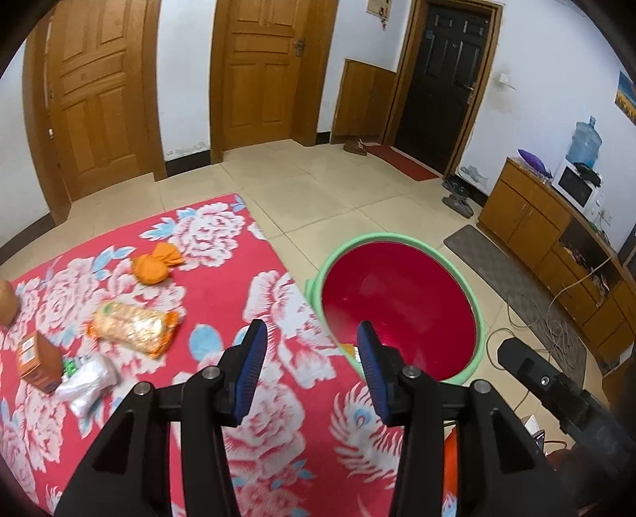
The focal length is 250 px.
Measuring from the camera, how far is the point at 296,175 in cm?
162.3

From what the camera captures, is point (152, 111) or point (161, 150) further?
point (161, 150)

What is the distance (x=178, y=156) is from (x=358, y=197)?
4.268 feet

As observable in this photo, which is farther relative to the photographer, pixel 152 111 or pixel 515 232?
pixel 515 232

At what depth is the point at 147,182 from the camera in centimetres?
138.9

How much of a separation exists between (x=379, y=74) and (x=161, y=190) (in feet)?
7.211

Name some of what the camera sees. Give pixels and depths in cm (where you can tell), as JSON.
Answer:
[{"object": "crumpled clear wrapper", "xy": [90, 380]}, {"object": "orange wrapper", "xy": [155, 267], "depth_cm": 23.0}, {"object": "clear snack bag", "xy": [133, 326]}, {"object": "red floral cloth", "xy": [239, 286], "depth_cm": 25.5}, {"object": "wooden cabinet", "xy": [529, 215]}, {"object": "orange box", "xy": [38, 360]}]

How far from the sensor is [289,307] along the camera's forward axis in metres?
0.245

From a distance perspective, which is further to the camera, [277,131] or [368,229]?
[277,131]

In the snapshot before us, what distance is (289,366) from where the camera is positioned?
0.202 meters

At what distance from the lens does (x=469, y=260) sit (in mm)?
1227

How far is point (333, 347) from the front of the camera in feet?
0.723

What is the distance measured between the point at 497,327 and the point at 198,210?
1281 mm

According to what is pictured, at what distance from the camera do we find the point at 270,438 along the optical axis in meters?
0.154

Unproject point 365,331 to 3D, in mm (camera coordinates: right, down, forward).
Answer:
(23, 32, 108)

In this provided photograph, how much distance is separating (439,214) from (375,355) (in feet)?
5.723

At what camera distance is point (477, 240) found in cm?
139.2

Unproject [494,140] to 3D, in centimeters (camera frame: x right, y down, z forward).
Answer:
(155.1, -105.1, 148.1)
